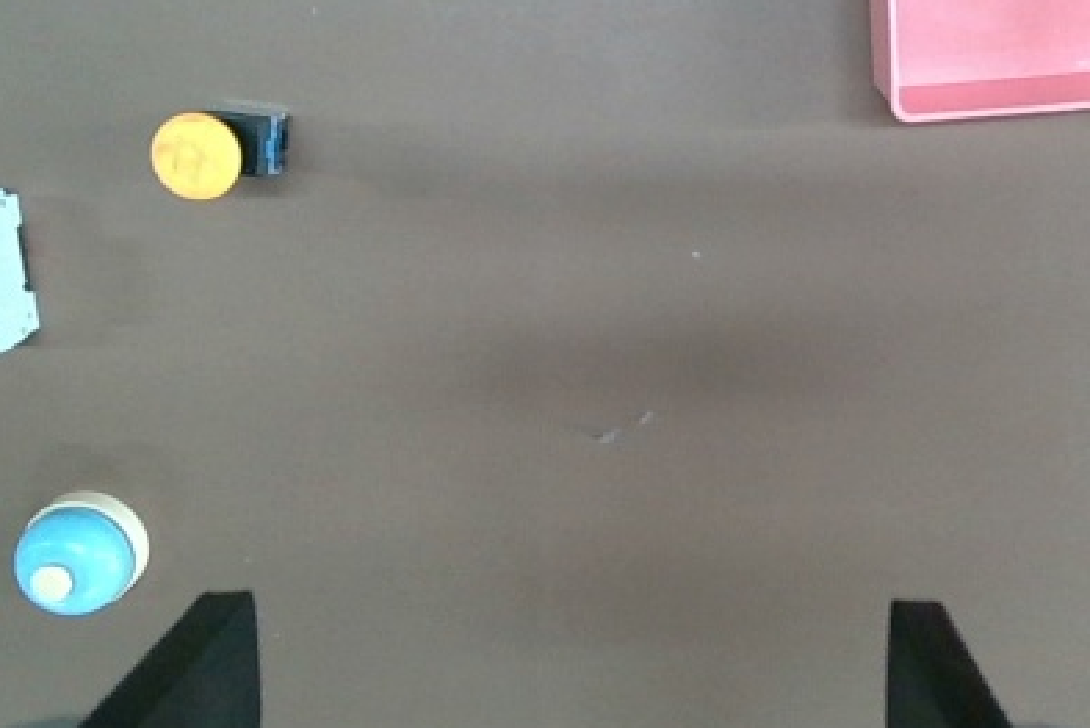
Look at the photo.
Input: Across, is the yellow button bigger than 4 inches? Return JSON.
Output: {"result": false}
